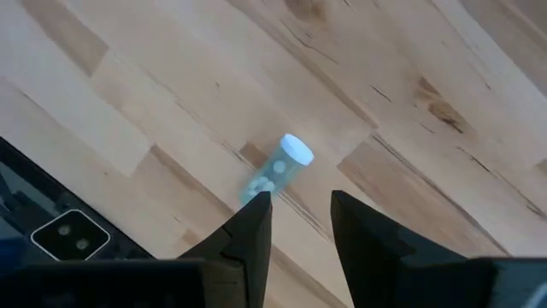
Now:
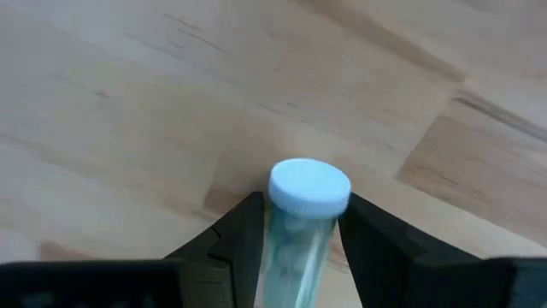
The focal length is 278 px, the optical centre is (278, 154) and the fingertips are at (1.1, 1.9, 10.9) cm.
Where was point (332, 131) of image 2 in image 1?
[311, 130]
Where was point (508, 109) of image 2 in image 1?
[397, 150]
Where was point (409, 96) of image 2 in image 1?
[350, 127]
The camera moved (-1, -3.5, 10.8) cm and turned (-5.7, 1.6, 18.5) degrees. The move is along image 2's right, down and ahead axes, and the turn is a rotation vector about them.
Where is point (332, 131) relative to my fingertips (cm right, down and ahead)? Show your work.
Same point in image 1: (311, 130)
Lens distortion: small
With the camera's turn undone = (311, 130) rotated by (5.7, -1.6, -18.5) degrees = (290, 94)
Disparity in x = 290 - 332 = -42 px
Pixels from centre = 290 - 278 = 12 px
Depth = (focal length * move right - pixels from centre * move ahead) / disparity = (278 * (-1) - 12 * 10.8) / (-42) = (-278 - 129.6) / (-42) = -407.6 / (-42) = 9.7 cm
Right of the camera = (x - centre x) * depth / focal length = (332 - 278) * 9.7 / 278 = 1.9 cm
Down from the camera = (y - centre y) * depth / focal length = (131 - 154) * 9.7 / 278 = -0.8 cm
From the fingertips = (right, down, depth) - fingertips = (1.9, -0.8, 9.7) - (1.1, 1.9, 10.9) = (0.8, -2.7, -1.2) cm
Is that point where the fingertips would close? no
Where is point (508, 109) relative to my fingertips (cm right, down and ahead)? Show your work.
Same point in image 1: (397, 150)
Lens distortion: small
With the camera's turn undone = (397, 150) rotated by (5.7, -1.6, -18.5) degrees = (378, 86)
Disparity in x = 378 - 508 = -130 px
Pixels from centre = 378 - 278 = 100 px
Depth = (focal length * move right - pixels from centre * move ahead) / disparity = (278 * (-1) - 100 * 10.8) / (-130) = (-278 - 1080) / (-130) = -1358 / (-130) = 10.4 cm
Right of the camera = (x - centre x) * depth / focal length = (508 - 278) * 10.4 / 278 = 8.6 cm
Down from the camera = (y - centre y) * depth / focal length = (109 - 154) * 10.4 / 278 = -1.7 cm
From the fingertips = (right, down, depth) - fingertips = (8.6, -1.7, 10.4) - (1.1, 1.9, 10.9) = (7.5, -3.6, -0.5) cm
Is that point where the fingertips would close? no
